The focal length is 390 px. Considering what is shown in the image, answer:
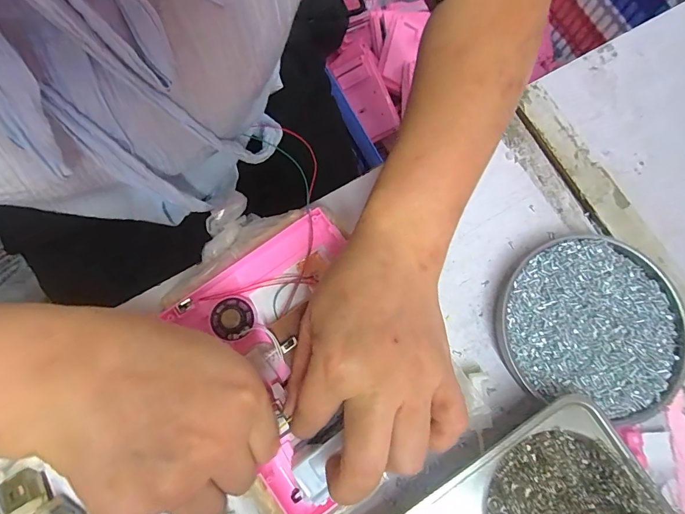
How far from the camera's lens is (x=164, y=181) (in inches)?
10.16

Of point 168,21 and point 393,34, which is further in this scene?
point 393,34

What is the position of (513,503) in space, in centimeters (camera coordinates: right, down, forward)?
(10.9, 15.7, 24.7)

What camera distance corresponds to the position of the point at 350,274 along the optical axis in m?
0.206

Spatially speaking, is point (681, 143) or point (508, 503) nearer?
point (508, 503)

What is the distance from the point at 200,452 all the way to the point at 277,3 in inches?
9.70

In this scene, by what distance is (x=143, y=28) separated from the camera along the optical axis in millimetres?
189

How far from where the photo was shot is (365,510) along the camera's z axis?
27.7cm

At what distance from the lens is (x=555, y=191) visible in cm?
32.8

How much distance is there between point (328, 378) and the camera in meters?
0.190

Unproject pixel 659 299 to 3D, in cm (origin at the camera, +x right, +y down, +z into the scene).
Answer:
(23.5, 3.2, 28.8)

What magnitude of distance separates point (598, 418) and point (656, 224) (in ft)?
0.561

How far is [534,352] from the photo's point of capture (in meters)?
0.284

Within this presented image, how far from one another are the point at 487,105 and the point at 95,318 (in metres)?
0.238

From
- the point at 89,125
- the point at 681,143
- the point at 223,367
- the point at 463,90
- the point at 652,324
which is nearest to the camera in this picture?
the point at 223,367

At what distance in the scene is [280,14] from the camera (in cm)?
24.3

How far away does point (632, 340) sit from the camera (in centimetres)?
28.3

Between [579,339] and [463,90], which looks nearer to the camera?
[463,90]

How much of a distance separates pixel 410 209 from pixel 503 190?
0.493 feet

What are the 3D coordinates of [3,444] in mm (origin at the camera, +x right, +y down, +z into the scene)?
(-131, 72, 150)

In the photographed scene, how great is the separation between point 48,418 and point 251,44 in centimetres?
21.5

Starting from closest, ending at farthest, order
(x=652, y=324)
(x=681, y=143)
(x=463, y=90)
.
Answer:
(x=463, y=90) → (x=652, y=324) → (x=681, y=143)

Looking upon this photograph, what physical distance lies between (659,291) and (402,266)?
220mm
